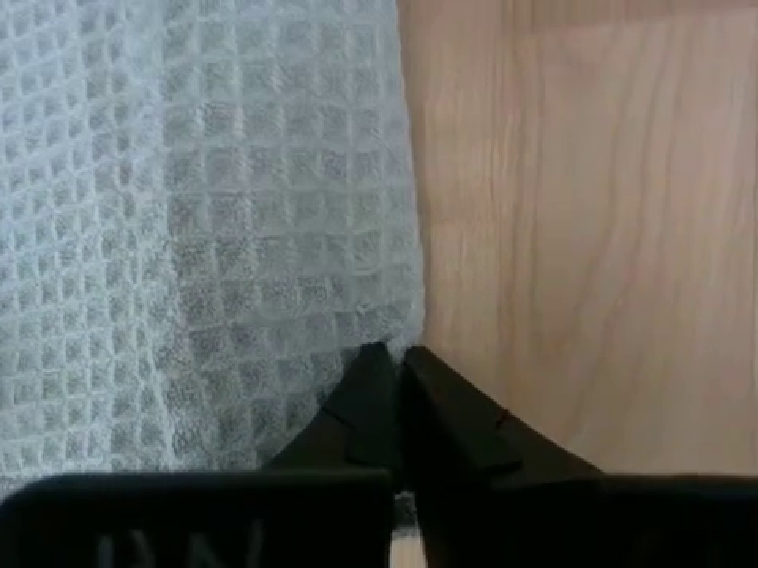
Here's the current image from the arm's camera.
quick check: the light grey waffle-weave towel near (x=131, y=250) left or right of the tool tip It's left for the light grey waffle-weave towel near (x=131, y=250).
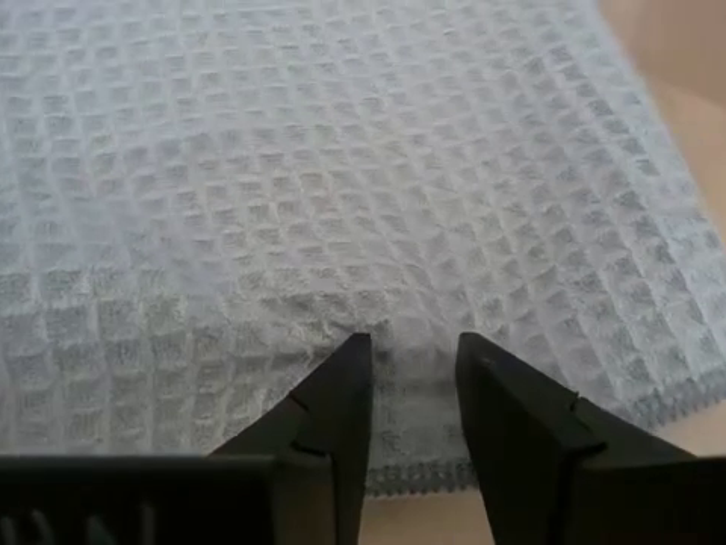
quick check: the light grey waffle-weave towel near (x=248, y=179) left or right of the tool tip It's left for the light grey waffle-weave towel near (x=248, y=179).
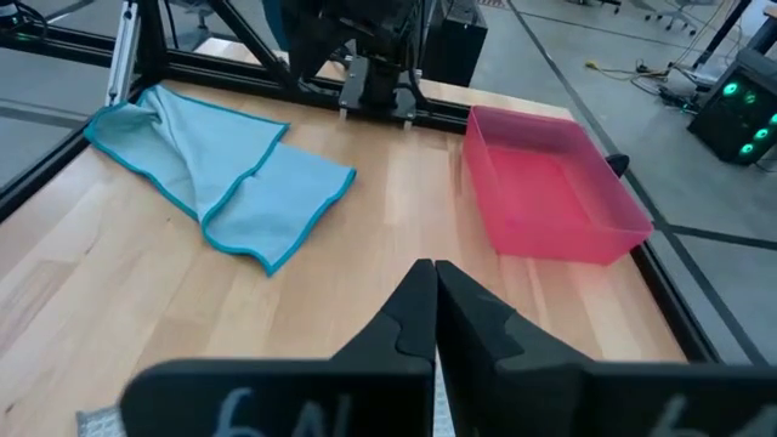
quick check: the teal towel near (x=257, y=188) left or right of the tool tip It's left for the teal towel near (x=257, y=188).
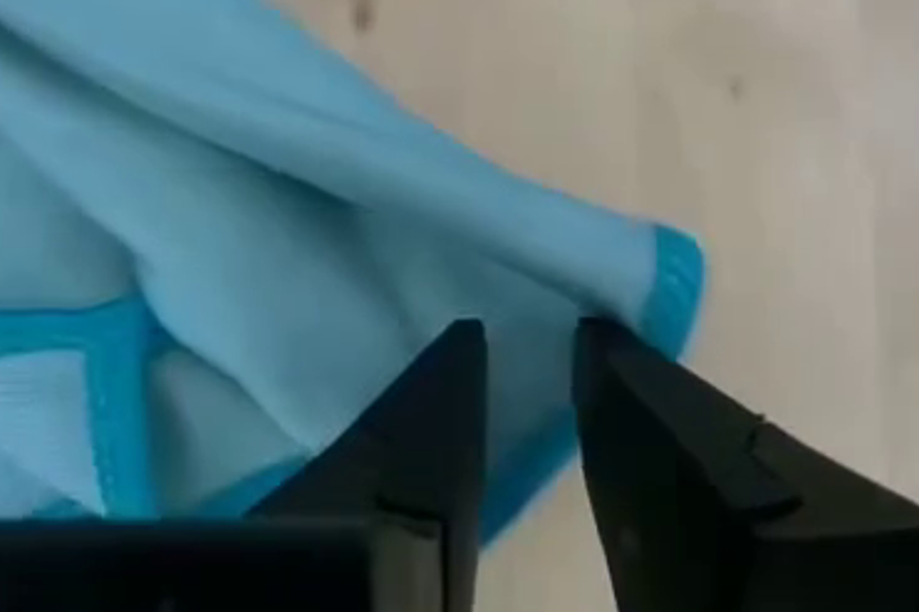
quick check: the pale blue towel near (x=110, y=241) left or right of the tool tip It's left for the pale blue towel near (x=110, y=241).
